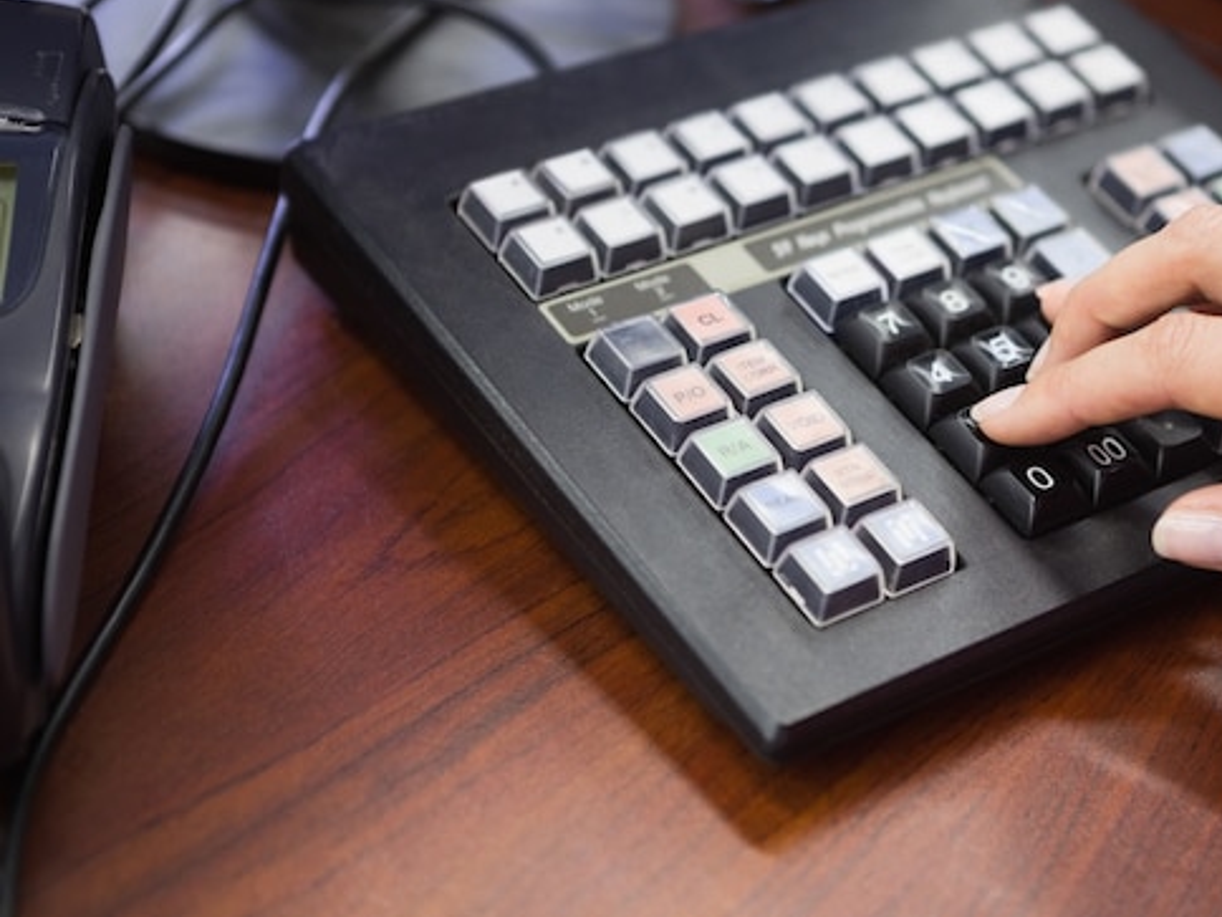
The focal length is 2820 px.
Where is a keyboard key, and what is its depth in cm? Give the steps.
Pixel: (831, 577)
Endpoints: (776, 572), (882, 582)
Size in pixels = √((882 - 776)² + (582 - 572)²) = 106 px
True size ≈ 1.9 cm
Depth = focal length · true size / size in pixels = 2820 · 1.9 / 106 = 50.5 cm
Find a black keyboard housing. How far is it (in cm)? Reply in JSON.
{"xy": [634, 483], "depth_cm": 52.6}
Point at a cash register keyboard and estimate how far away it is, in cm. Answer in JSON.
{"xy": [811, 327], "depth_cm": 56.4}
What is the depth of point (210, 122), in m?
0.628
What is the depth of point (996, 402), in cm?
54.6
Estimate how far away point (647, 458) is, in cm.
53.1
